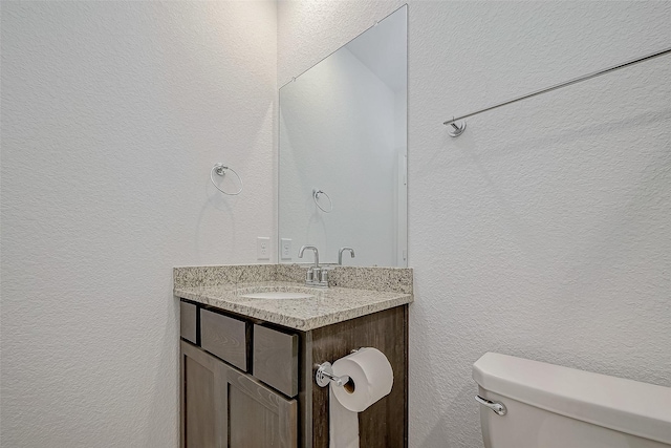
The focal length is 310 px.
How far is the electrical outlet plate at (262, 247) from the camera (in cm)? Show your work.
Opposite edges: (263, 236), (263, 261)
True size ~ 12.8 cm
Size in pixels = 261 - 236 = 25 px
Depth = focal length * true size / size in pixels = 310 * 12.8 / 25 = 158.7 cm
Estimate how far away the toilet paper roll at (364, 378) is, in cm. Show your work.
Opposite edges: (362, 347), (362, 411)
True size ~ 16.5 cm
Size in pixels = 411 - 347 = 64 px
Depth = focal length * true size / size in pixels = 310 * 16.5 / 64 = 79.9 cm
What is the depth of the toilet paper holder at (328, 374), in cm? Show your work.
Opposite edges: (315, 378), (352, 378)
True size ~ 9.3 cm
Size in pixels = 352 - 315 = 37 px
Depth = focal length * true size / size in pixels = 310 * 9.3 / 37 = 77.9 cm
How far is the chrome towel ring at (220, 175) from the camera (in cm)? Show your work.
Opposite edges: (225, 164), (225, 195)
True size ~ 14.1 cm
Size in pixels = 195 - 164 = 31 px
Depth = focal length * true size / size in pixels = 310 * 14.1 / 31 = 141.0 cm
